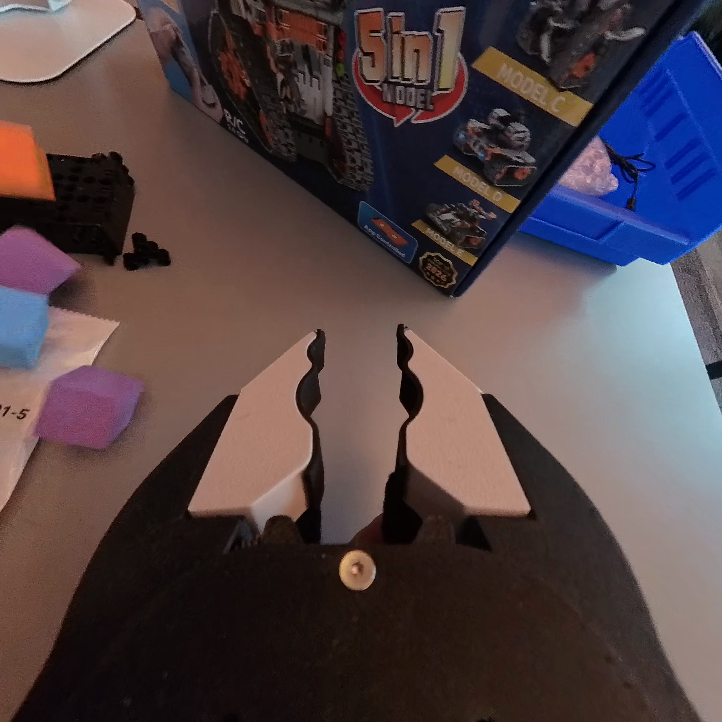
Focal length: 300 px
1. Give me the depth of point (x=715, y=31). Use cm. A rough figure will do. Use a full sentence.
Point (x=715, y=31) lies at roughly 205 cm from the camera.
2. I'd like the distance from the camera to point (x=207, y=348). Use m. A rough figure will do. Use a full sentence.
Relative to the camera, point (x=207, y=348) sits at a depth of 0.18 m.
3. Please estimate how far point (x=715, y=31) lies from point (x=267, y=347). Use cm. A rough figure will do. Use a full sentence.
The distance separating point (x=715, y=31) and point (x=267, y=347) is roughly 379 cm.
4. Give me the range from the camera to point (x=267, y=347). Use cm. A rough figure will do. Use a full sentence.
Measured from the camera, point (x=267, y=347) is 19 cm away.
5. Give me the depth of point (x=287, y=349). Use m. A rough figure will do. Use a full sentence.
Point (x=287, y=349) has a depth from the camera of 0.19 m.
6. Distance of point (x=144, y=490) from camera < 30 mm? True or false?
false
